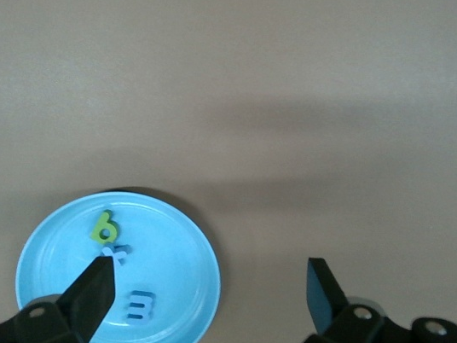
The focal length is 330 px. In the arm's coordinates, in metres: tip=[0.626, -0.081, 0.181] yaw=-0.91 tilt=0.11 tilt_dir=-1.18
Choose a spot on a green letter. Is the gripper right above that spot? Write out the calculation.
Green letter: pixel (102, 227)
Spot straight below the gripper: (203, 190)
Offset right in the image: about -0.103 m
Offset up in the image: about -0.031 m
Image right, in the arm's axes = (cos(yaw), sin(yaw)) = (cos(-0.91), sin(-0.91)) = (0.614, -0.790)
Image up, in the arm's axes = (-sin(yaw), cos(yaw)) = (0.790, 0.614)
Move = offset right * image right + offset up * image up = -0.103 * (0.614, -0.790) + (-0.031) * (0.790, 0.614) = (-0.088, 0.062) m
Target = tip + move = (0.626, -0.081) + (-0.088, 0.062) = (0.538, -0.019) m
Distance to move = sqrt((-0.088)^2 + 0.062^2) = 0.108 m
Lined up (within 0.02 m)? 0.108 >= 0.02, so no
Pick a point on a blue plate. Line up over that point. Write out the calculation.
Blue plate: pixel (178, 280)
Spot straight below the gripper: (203, 190)
Offset right in the image: about -0.029 m
Offset up in the image: about -0.098 m
Image right, in the arm's axes = (cos(yaw), sin(yaw)) = (cos(-0.91), sin(-0.91)) = (0.614, -0.790)
Image up, in the arm's axes = (-sin(yaw), cos(yaw)) = (0.790, 0.614)
Move = offset right * image right + offset up * image up = -0.029 * (0.614, -0.790) + (-0.098) * (0.790, 0.614) = (-0.095, -0.037) m
Target = tip + move = (0.626, -0.081) + (-0.095, -0.037) = (0.531, -0.118) m
Distance to move = sqrt((-0.095)^2 + (-0.037)^2) = 0.102 m
Already lined up (within 0.02 m)? 0.102 >= 0.02, so no
